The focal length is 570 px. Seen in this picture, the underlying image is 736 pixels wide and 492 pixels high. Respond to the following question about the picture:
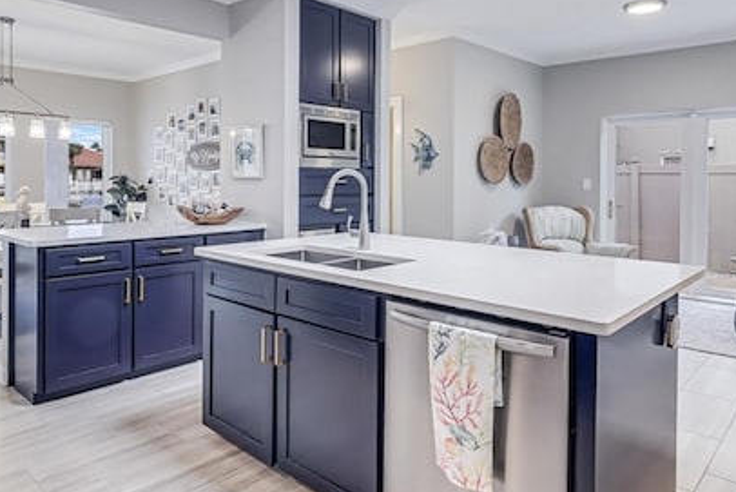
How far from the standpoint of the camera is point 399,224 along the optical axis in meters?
5.82

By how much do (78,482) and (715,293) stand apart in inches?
232

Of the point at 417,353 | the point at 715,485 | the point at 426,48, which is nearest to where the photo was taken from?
the point at 417,353

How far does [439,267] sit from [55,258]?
2126 millimetres

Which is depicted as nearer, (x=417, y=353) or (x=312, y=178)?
(x=417, y=353)

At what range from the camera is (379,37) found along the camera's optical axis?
4.54 meters

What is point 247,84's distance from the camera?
4139 millimetres

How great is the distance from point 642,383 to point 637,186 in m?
5.22

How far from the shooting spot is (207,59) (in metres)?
6.56

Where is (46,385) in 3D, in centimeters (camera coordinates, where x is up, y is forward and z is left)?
(-74, 308, 173)

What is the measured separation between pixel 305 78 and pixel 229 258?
1960 millimetres

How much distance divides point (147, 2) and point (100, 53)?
2.85 meters

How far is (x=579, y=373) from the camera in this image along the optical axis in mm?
1468

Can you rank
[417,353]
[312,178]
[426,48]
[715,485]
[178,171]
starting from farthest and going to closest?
[178,171] → [426,48] → [312,178] → [715,485] → [417,353]

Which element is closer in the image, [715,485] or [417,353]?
[417,353]

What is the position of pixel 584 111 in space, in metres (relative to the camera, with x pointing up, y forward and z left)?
(1.53, 6.40, -2.45)

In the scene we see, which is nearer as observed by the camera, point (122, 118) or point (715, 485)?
point (715, 485)

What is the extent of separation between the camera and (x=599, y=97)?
20.6 feet

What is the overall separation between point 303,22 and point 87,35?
2.79 m

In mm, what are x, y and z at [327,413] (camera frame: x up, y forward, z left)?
(-600, 2119, 150)

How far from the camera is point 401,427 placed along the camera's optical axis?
73.8 inches

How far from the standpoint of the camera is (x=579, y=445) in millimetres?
1484

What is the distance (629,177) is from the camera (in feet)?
20.9
